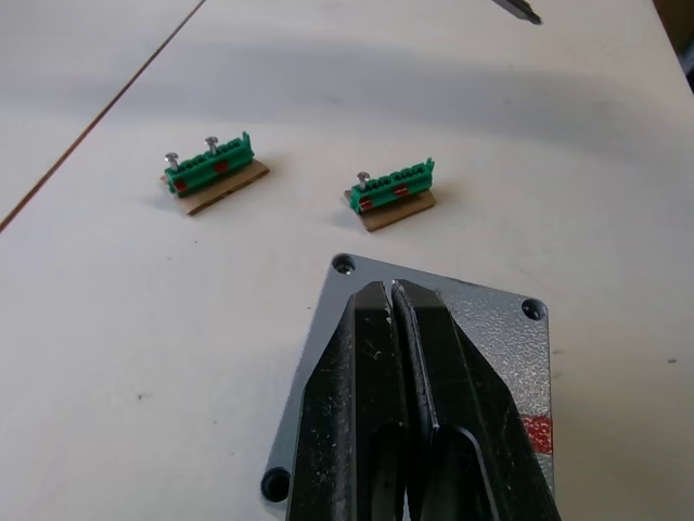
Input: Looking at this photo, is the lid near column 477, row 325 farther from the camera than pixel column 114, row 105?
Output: nope
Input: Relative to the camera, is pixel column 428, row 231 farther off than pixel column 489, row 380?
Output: yep
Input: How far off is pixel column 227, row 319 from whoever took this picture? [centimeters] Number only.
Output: 18.6
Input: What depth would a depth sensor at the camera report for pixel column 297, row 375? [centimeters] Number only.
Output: 11.1
